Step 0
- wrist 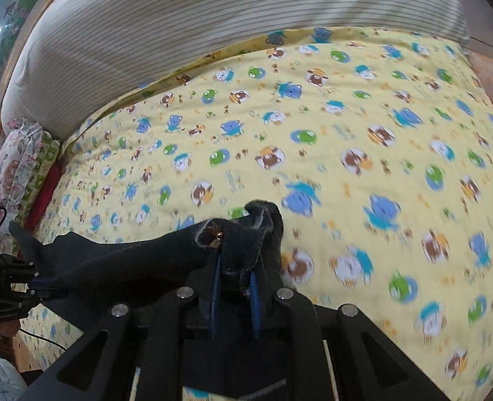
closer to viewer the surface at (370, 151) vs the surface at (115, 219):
The surface at (370, 151).
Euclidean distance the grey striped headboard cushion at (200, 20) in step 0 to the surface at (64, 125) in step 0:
47 cm.
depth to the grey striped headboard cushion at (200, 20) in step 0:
24 cm.
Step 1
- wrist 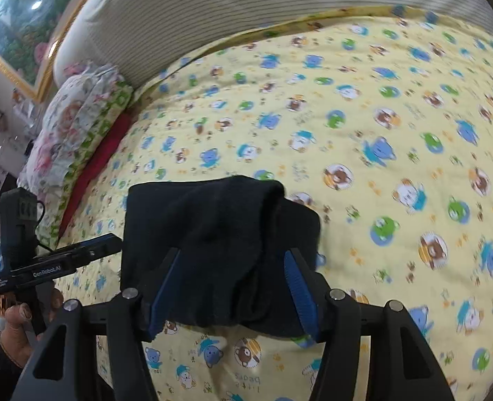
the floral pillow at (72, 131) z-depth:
36 cm.
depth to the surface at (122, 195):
38 cm.
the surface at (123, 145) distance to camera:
46 cm.
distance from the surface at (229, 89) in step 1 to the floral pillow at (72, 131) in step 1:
39 cm.
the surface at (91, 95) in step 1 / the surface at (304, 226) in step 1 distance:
53 cm.
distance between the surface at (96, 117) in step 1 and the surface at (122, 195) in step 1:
22 cm.
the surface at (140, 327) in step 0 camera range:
6 cm.
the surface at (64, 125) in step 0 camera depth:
40 cm.
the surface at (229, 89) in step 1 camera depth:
35 cm.
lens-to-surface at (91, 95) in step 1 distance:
36 cm.
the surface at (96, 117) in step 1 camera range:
39 cm.
